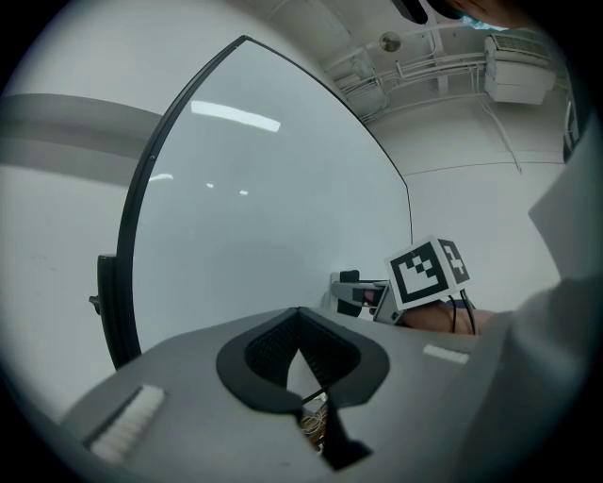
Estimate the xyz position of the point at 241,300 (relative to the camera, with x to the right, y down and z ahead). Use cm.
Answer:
(-7.9, 8.1, 17.4)

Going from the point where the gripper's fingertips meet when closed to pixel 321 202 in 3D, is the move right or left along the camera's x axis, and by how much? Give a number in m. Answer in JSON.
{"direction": "right", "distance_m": 0.034}

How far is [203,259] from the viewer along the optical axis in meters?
0.149

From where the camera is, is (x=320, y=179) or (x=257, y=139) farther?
(x=320, y=179)

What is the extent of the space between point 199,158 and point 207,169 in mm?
18

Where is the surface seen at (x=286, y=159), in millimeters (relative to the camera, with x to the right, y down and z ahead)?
(-24, -140, 228)

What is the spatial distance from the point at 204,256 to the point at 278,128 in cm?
24.3

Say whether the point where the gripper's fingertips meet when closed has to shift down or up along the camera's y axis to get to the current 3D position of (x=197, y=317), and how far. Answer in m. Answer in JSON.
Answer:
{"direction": "down", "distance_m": 0.041}

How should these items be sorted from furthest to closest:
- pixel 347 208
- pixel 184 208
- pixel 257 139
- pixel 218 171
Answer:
pixel 347 208, pixel 257 139, pixel 218 171, pixel 184 208

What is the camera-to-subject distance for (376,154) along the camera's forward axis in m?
0.515

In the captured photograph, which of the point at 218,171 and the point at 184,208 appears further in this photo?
the point at 218,171

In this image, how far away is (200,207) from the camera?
14.7 cm

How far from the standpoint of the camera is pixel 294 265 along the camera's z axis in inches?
9.06

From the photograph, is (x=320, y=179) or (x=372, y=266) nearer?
(x=320, y=179)

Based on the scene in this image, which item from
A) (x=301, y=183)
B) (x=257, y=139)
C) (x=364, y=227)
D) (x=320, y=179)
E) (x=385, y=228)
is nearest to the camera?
(x=257, y=139)

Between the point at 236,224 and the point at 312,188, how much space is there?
0.521 ft

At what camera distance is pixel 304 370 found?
23.4cm

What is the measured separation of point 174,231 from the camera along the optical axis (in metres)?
0.129

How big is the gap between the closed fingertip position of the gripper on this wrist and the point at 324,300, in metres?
0.179

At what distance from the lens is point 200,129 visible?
139 mm

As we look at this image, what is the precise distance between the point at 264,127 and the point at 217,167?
0.378ft

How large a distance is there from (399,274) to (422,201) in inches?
67.41

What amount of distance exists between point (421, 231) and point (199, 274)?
5.869 ft

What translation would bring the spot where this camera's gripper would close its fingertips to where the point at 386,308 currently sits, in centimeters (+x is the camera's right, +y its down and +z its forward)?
(9.9, 3.1, 4.2)

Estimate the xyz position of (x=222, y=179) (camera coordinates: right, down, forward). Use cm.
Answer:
(-10.2, -7.9, 16.4)

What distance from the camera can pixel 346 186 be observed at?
1.107 ft

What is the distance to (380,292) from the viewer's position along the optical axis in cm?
17.3
